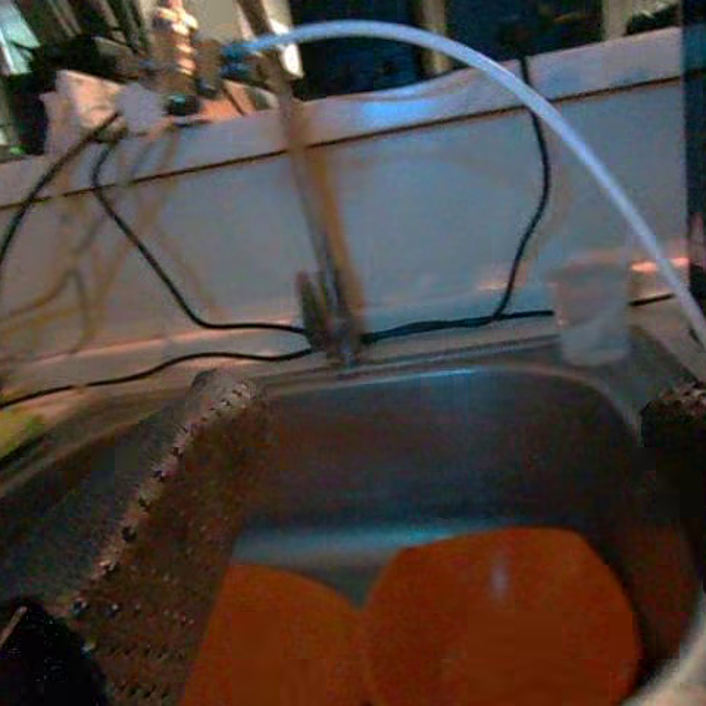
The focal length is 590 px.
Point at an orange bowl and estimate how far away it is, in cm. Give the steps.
Location: (506, 617)
Edge pixels: (364, 617), (634, 617)
Apparent size = 634 - 364 = 270 px
Real size: about 18.8 cm
Distance = focal length * real size / apparent size = 590 * 18.8 / 270 = 41.1 cm
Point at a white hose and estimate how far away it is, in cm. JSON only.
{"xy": [490, 66], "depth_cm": 28.5}
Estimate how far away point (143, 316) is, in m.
0.611
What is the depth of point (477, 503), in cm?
52.8
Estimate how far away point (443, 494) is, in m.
0.532
